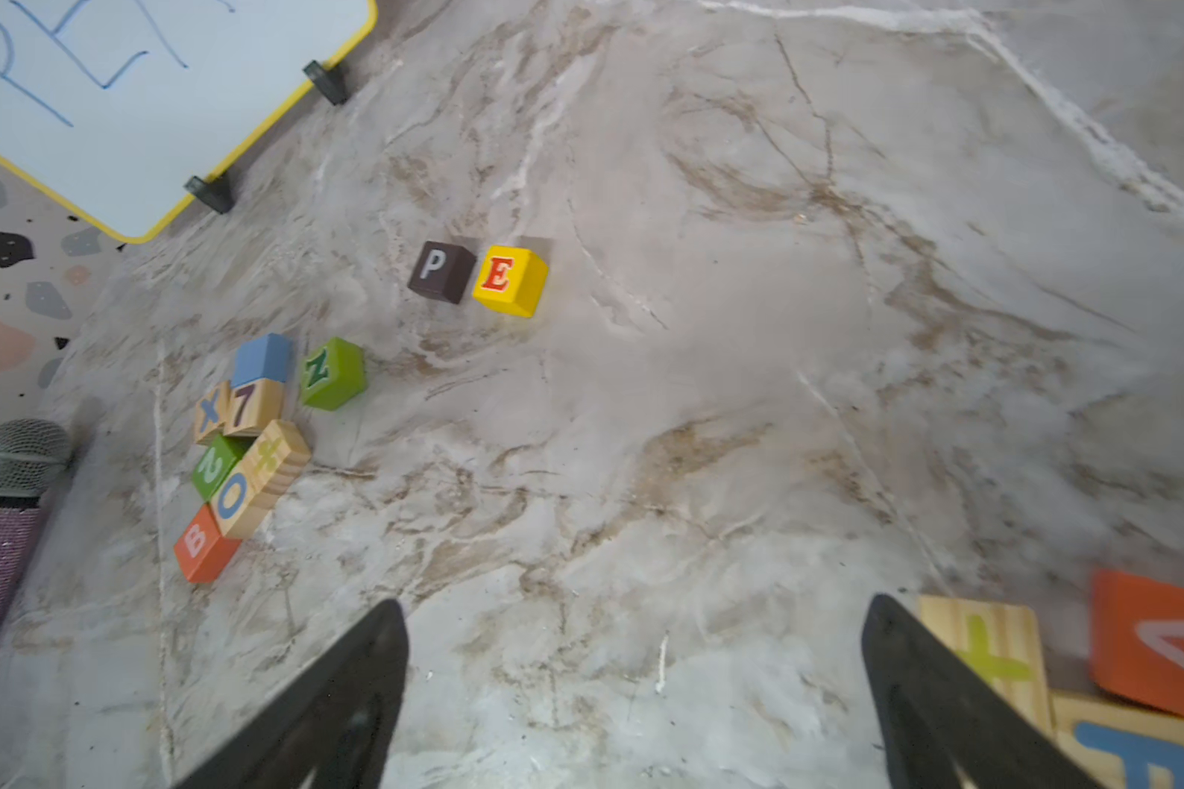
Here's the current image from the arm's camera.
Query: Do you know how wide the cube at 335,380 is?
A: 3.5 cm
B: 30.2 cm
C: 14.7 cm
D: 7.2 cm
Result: A
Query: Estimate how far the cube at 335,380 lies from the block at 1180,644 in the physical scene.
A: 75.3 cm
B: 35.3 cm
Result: B
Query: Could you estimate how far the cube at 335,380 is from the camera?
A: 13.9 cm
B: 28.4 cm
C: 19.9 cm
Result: B
